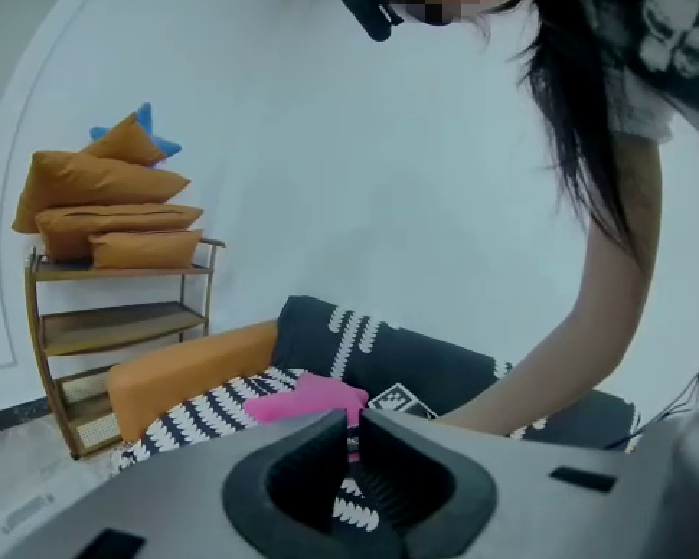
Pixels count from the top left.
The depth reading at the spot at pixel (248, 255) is 98.9 cm.
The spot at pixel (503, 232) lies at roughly 66.2 cm from the camera.
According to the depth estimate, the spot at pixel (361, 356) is 72.3 cm from the camera.
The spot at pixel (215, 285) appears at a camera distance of 106.6 cm.
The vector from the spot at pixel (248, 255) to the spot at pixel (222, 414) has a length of 72.1 cm.
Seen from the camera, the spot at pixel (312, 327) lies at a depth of 78.9 cm.
